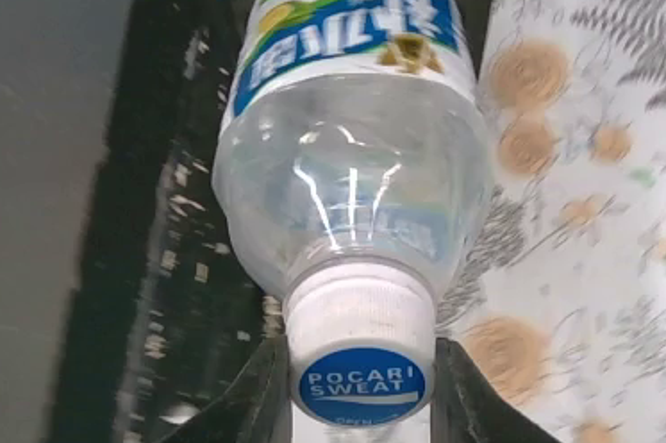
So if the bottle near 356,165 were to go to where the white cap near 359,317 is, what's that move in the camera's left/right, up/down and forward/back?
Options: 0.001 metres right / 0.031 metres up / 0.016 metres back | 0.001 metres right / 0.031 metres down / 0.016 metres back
0.001 metres right / 0.031 metres down / 0.016 metres back
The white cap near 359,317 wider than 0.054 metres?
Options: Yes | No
No
